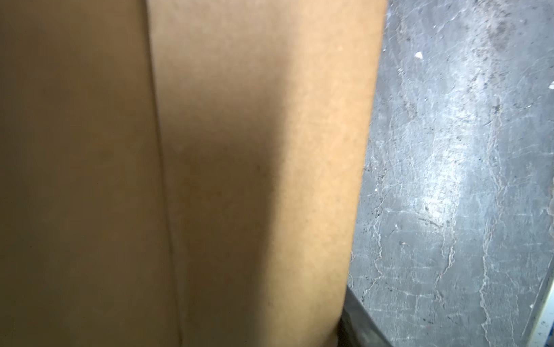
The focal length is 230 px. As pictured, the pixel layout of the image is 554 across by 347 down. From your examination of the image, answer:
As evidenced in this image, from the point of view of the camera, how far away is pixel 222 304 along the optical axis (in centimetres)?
6.4

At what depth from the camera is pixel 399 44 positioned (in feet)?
0.635

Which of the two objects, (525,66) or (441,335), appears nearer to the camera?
(525,66)

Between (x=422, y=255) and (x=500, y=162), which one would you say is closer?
(x=500, y=162)

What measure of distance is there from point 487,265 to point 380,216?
91 millimetres

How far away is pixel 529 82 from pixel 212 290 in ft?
0.843

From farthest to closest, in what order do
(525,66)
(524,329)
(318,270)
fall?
(524,329)
(525,66)
(318,270)

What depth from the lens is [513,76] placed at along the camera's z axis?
0.180 metres

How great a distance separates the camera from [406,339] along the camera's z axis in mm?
246

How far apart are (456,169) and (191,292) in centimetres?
22.8

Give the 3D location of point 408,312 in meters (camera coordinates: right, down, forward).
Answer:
(0.126, 0.124, 0.240)

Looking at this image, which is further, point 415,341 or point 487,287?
point 415,341

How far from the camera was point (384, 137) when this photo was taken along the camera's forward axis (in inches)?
8.35

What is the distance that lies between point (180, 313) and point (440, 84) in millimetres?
233

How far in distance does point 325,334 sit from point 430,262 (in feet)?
0.672

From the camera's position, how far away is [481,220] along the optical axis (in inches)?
8.14

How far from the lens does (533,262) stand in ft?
0.669

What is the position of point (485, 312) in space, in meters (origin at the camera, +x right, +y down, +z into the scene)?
(0.182, 0.112, 0.222)

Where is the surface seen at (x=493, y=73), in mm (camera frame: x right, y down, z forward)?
(170, -74, 182)

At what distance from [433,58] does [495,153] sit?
0.287ft

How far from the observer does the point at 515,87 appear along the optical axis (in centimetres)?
18.1

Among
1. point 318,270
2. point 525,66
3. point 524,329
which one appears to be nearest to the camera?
point 318,270

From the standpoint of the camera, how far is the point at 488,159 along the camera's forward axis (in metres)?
0.196
